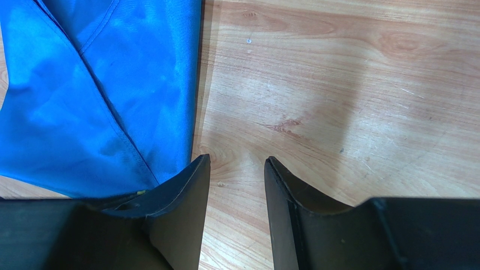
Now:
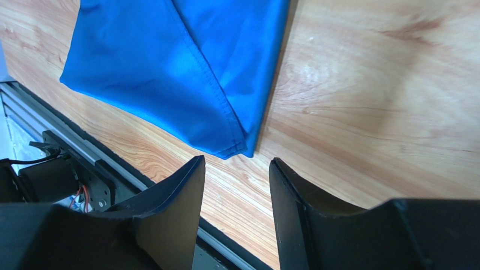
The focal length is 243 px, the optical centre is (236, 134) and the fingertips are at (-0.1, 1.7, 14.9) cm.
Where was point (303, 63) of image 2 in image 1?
[213, 146]
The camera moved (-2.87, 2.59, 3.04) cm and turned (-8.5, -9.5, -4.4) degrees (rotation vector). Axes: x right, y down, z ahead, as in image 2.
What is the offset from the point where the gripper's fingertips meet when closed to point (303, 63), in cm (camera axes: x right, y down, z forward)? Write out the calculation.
Match in image 1: (213, 146)
Lens distortion: small
With the camera's turn undone = (213, 146) rotated by (8.5, 9.5, 4.4) degrees = (254, 110)
Shift in x = 254 − 303 = -49 px
Pixels from centre = 254 − 236 = 18 px
Depth = (focal length × move right − pixels from centre × move ahead) / shift = (243 × (-2.87) − 18 × 3.04) / (-49) = (-697.41 − 54.72) / (-49) = -752.13 / (-49) = 15.3 cm
Right of the camera = (x − centre x) × depth / focal length = (303 − 236) × 15.3 / 243 = 4.2 cm
Down from the camera = (y − centre y) × depth / focal length = (63 − 134) × 15.3 / 243 = -4.5 cm
From the fingertips = (right, down, depth) − fingertips = (4.2, -4.5, 15.3) − (-0.1, 1.7, 14.9) = (4.3, -6.2, 0.4) cm
Between the fingers? no
